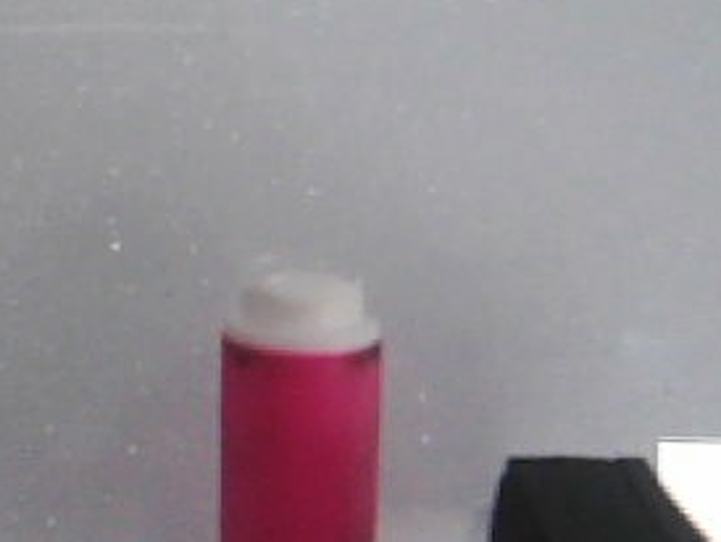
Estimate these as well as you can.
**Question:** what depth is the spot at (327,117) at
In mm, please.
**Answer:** about 134 millimeters

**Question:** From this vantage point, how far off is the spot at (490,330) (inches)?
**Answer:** about 5.5 inches

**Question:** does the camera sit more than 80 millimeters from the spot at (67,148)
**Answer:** yes

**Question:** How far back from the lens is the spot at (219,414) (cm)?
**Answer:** about 13.6 centimeters

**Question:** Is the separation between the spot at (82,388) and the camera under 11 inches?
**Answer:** yes

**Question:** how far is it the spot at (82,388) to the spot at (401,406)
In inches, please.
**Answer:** about 1.3 inches

